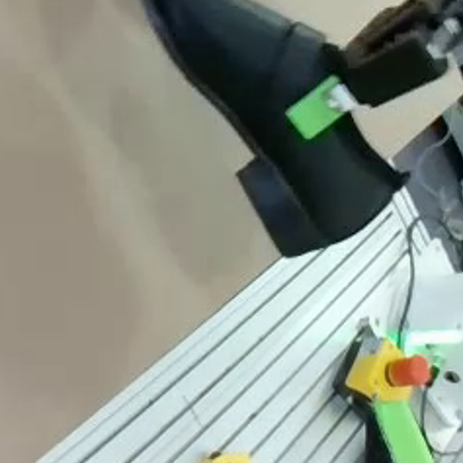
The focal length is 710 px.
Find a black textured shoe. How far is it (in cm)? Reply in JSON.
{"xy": [252, 59], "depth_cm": 43.3}
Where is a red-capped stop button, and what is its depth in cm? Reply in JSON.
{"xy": [405, 372], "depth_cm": 79.0}
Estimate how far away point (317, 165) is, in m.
0.444
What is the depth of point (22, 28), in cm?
51.9
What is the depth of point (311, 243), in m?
0.479
